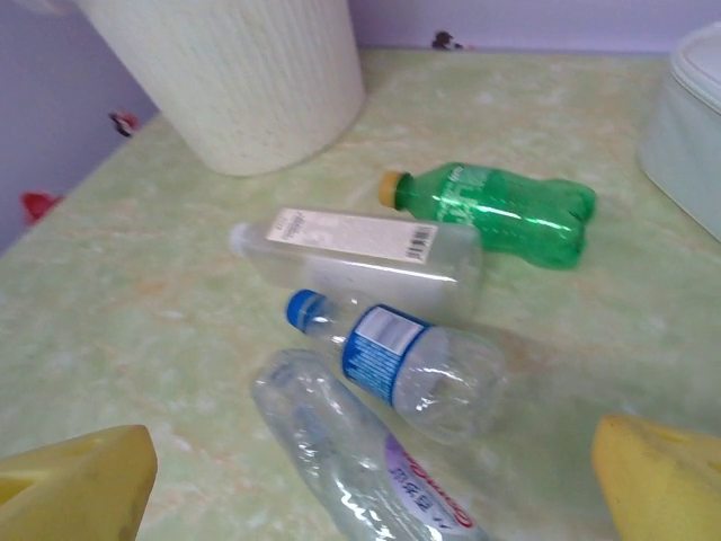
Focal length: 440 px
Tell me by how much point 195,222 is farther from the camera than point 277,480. Point 195,222 sits deeper in the scene than point 277,480, by 18.1 cm.
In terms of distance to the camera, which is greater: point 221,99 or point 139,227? Comparing point 139,227 and point 221,99, the more distant object is point 139,227.
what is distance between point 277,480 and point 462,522 From point 277,480 to point 462,522 it is 12.8 cm.
